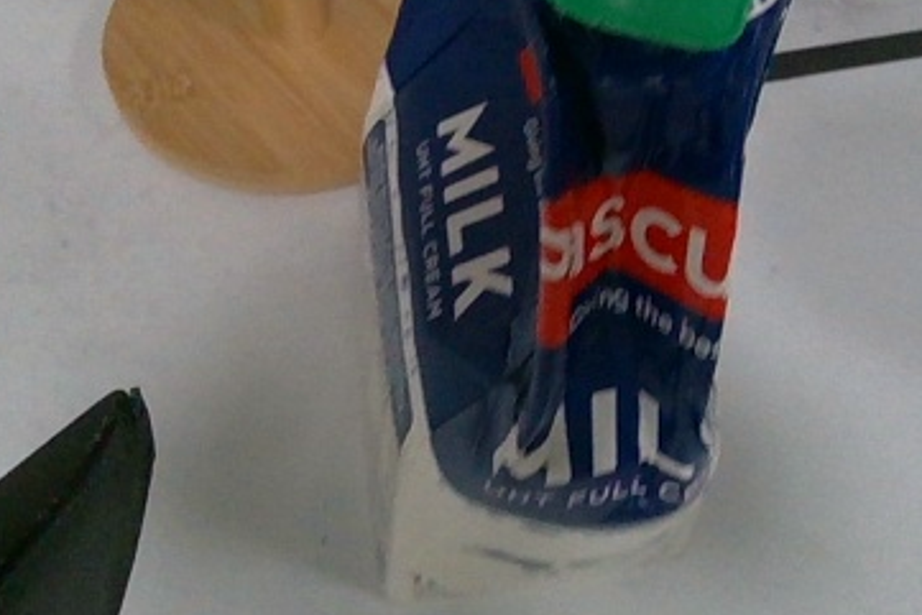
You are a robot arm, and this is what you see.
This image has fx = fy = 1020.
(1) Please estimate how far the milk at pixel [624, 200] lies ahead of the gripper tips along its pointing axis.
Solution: 1.7 cm.
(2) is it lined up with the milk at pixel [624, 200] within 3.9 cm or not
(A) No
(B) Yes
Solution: (B) Yes
